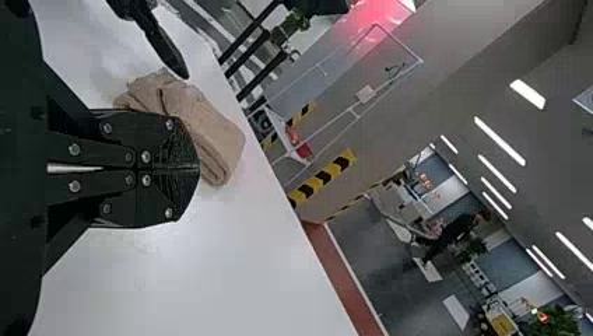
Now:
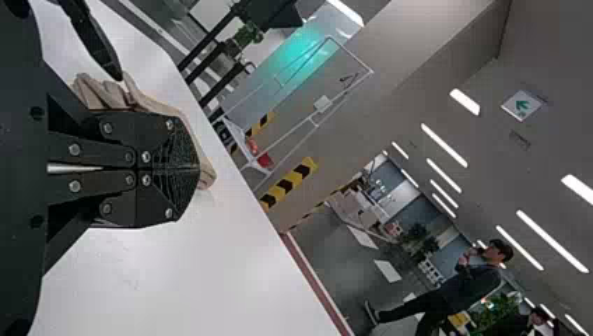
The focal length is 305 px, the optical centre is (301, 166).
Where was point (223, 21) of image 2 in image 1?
[267, 9]
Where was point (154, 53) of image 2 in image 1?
[194, 43]
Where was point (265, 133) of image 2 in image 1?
[305, 124]
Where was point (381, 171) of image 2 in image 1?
[426, 165]
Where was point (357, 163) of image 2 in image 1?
[401, 156]
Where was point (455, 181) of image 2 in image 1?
[509, 180]
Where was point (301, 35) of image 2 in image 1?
[347, 22]
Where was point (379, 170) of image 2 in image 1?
[425, 163]
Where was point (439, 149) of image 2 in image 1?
[494, 144]
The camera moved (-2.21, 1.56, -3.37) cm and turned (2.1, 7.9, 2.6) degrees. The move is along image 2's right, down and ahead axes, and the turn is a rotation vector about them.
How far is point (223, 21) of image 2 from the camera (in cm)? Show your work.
Same point in image 1: (267, 9)
Lens distortion: small
With the camera's turn undone = (267, 9) rotated by (-2.1, -7.9, -2.6) degrees = (218, 22)
Disparity in x = 218 - 223 = -5 px, too small to triangulate
Depth ≈ 219.3 cm
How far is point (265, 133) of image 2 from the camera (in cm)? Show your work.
Same point in image 1: (305, 124)
Lens distortion: small
With the camera's turn undone = (305, 124) rotated by (-2.1, -7.9, -2.6) degrees = (261, 136)
Disparity in x = 261 - 265 = -4 px, too small to triangulate
Depth ≈ 273.0 cm
